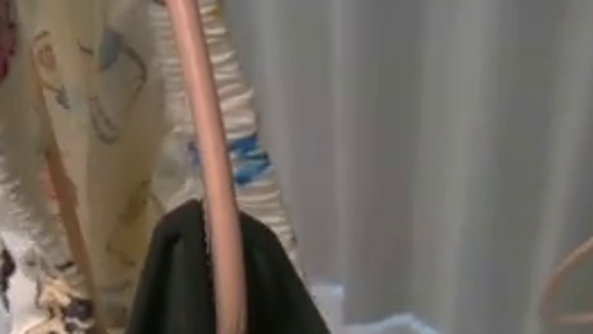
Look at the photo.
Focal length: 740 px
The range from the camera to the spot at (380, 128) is 1.44 meters.
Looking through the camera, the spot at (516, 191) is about 1.34 meters away.
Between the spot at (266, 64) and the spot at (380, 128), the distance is 0.28 meters.
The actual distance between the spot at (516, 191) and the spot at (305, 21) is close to 0.49 meters.
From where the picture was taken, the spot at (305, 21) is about 1.45 meters away.
